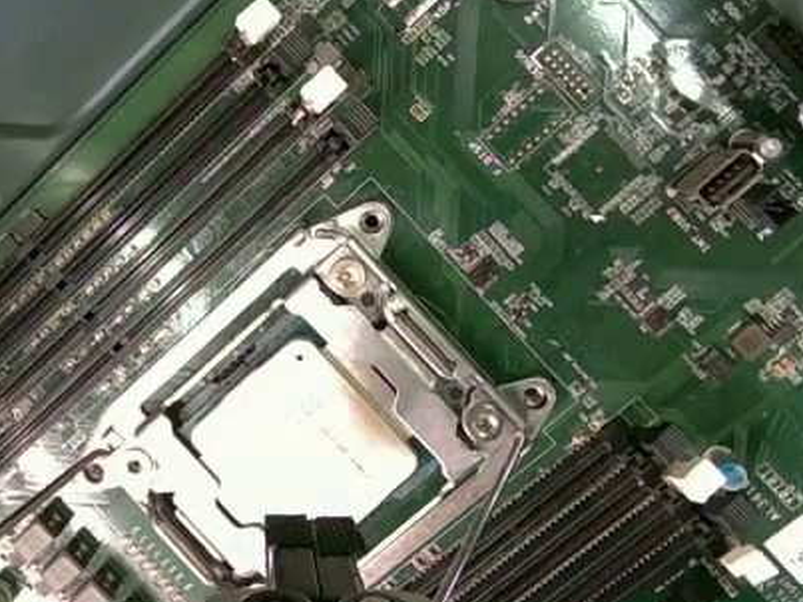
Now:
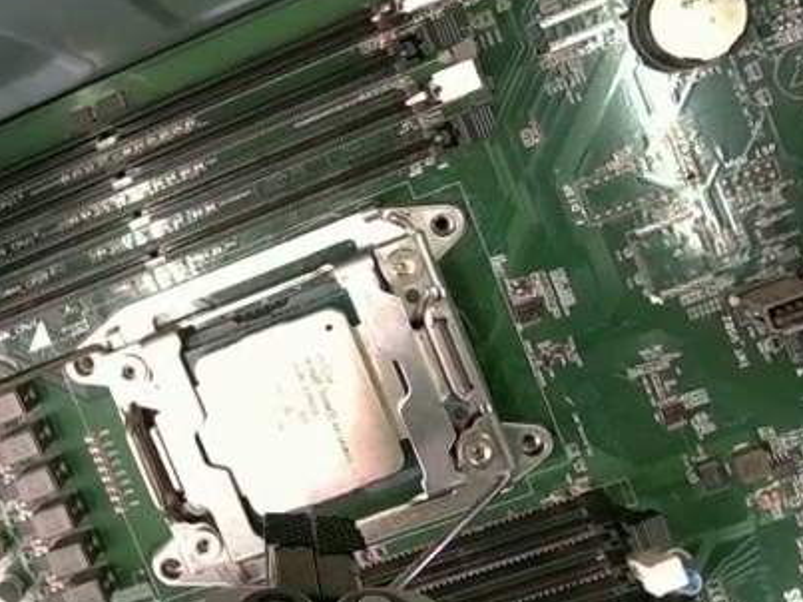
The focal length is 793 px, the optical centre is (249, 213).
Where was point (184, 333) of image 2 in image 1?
[172, 411]
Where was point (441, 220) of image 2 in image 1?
[369, 218]
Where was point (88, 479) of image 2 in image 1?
[138, 578]
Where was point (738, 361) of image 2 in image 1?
[698, 247]
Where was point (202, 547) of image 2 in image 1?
out of view
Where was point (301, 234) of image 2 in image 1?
[245, 278]
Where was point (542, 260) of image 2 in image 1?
[477, 220]
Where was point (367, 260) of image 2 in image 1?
[311, 281]
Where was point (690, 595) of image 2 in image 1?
[735, 490]
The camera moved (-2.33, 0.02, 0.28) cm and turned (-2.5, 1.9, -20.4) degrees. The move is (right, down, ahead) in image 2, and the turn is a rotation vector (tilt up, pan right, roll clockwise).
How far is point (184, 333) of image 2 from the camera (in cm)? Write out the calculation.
In image 1: (172, 411)
Lens distortion: small
With the camera's turn undone = (172, 411) rotated by (2.5, -1.9, 20.4) degrees = (89, 333)
Shift in x = 89 - 184 = -95 px
Pixels from centre = 89 - 249 = -160 px
Depth = (focal length * move right - pixels from centre * move ahead) / shift = (793 * (-2.33) - (-160) * 0.28) / (-95) = (-1847.69 - (-44.8)) / (-95) = -1802.89 / (-95) = 19.0 cm
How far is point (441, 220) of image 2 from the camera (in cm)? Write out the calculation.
In image 1: (369, 218)
Lens distortion: small
With the camera's turn undone = (369, 218) rotated by (2.5, -1.9, 20.4) degrees = (340, 221)
Shift in x = 340 - 441 = -101 px
Pixels from centre = 340 - 249 = 91 px
Depth = (focal length * move right - pixels from centre * move ahead) / shift = (793 * (-2.33) - 91 * 0.28) / (-101) = (-1847.69 - 25.48) / (-101) = -1873.17 / (-101) = 18.5 cm
